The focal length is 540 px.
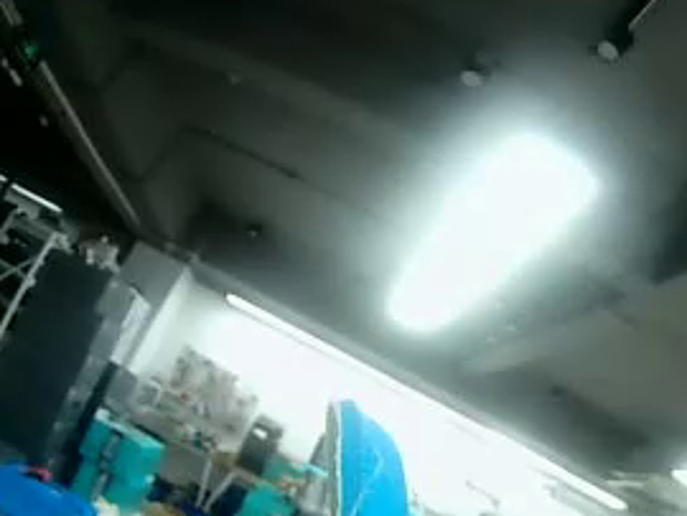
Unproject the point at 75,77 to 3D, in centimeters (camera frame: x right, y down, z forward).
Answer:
(-200.2, -147.4, 357.8)

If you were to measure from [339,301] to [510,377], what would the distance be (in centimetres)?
207.3

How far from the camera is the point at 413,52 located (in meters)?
2.680

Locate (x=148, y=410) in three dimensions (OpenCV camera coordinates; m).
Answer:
(-2.286, 1.672, 5.786)

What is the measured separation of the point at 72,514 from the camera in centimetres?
124.6

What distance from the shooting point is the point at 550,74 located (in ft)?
7.596

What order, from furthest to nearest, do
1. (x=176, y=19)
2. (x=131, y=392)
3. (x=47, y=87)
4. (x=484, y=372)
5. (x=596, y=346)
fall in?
1. (x=484, y=372)
2. (x=596, y=346)
3. (x=47, y=87)
4. (x=176, y=19)
5. (x=131, y=392)

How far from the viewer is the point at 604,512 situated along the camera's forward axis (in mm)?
5455

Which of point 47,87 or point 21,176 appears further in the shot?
point 21,176

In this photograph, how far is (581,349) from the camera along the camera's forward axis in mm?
4213

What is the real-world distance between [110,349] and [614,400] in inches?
180.51

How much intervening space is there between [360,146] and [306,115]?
1.396ft

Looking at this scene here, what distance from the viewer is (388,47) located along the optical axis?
2730 millimetres

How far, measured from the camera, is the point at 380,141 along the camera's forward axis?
10.451 feet

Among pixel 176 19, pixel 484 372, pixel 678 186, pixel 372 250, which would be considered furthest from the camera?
pixel 484 372

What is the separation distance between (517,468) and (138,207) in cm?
517.1

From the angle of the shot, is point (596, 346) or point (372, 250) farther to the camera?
point (372, 250)

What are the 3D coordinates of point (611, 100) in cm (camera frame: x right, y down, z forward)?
(120.2, -79.7, 221.8)

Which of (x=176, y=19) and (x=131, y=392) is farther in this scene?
(x=176, y=19)

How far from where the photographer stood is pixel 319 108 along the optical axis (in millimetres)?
3174

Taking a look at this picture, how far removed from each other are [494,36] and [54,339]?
222.3 cm

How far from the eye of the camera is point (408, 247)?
4.505 m

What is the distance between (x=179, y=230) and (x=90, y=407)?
4.664 meters
